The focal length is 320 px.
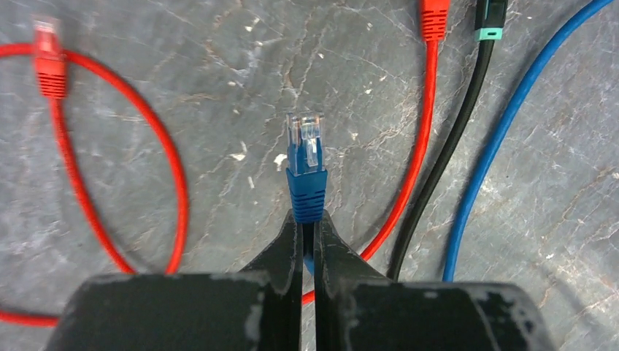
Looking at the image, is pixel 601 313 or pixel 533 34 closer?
pixel 533 34

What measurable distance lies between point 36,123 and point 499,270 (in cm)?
30.3

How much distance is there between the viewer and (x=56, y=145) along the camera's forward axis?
7.62 inches

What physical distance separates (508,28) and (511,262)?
0.458 feet

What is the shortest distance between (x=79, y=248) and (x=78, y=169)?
0.180ft

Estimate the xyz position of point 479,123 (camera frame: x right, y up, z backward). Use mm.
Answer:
(95, 31, -181)

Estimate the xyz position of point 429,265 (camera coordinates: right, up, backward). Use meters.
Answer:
(0.073, -0.056, -0.201)

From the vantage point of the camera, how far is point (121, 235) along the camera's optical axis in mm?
205

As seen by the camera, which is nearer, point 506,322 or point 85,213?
point 506,322

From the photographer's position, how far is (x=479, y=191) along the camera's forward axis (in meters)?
0.190

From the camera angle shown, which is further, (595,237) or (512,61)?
(595,237)

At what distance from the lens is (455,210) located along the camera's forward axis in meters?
0.193

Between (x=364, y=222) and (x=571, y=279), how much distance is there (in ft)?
0.454

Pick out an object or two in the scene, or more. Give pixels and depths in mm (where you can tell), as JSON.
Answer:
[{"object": "red cable", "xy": [427, 110]}, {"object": "black cable", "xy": [457, 129]}, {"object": "loose red plug", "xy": [50, 59], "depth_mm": 168}, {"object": "blue cable", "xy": [504, 131]}, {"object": "blue network plug", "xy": [305, 156], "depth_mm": 104}]

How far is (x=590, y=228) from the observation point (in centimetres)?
19.2

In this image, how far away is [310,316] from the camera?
0.076m

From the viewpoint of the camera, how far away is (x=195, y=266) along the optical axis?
208 mm

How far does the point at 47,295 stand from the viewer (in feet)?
0.713
